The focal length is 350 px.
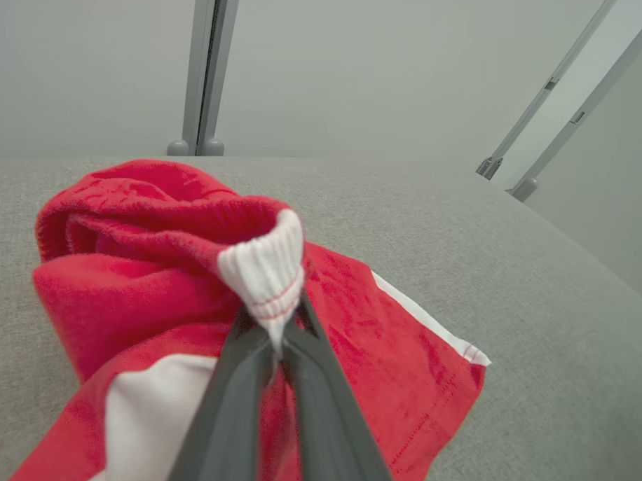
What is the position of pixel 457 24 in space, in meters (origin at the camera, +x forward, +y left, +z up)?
(0.761, -0.294, 0.467)

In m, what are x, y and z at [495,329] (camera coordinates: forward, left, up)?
(0.291, -0.139, -0.071)

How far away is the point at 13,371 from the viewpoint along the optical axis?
0.141 metres

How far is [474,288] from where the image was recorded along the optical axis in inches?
12.99

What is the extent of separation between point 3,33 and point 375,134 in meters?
0.731

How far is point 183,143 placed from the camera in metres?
0.603

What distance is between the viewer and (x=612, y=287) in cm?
44.6

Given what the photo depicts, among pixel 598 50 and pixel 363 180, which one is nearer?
pixel 363 180

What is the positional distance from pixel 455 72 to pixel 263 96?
1.660 ft

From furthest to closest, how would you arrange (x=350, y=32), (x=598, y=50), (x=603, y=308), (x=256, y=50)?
1. (x=598, y=50)
2. (x=350, y=32)
3. (x=256, y=50)
4. (x=603, y=308)

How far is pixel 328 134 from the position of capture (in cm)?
79.6

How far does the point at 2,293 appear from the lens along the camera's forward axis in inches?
6.52

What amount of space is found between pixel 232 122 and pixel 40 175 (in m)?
0.426

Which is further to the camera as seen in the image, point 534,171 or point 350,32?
point 534,171

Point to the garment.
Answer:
[130,287]

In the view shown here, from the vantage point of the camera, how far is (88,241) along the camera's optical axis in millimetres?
134

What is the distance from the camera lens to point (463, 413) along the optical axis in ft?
0.709

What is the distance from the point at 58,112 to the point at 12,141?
77 mm
